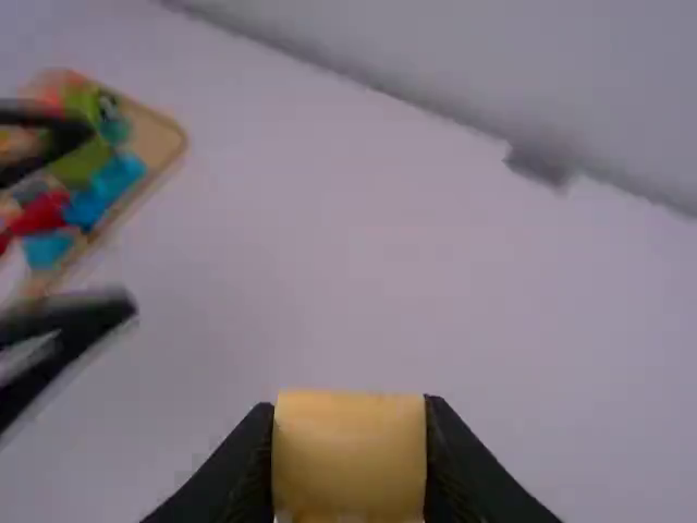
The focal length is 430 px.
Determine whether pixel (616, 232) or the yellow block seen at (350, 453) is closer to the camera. The yellow block seen at (350, 453).
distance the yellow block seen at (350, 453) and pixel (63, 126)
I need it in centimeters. 19.5 cm.
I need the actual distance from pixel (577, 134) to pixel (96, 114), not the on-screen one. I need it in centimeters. 54.6 cm.
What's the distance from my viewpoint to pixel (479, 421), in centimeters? 33.2 cm.
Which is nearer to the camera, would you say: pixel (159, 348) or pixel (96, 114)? Pixel (159, 348).
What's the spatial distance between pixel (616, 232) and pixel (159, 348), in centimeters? 43.6 cm.
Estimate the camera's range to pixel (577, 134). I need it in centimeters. 42.3 cm.
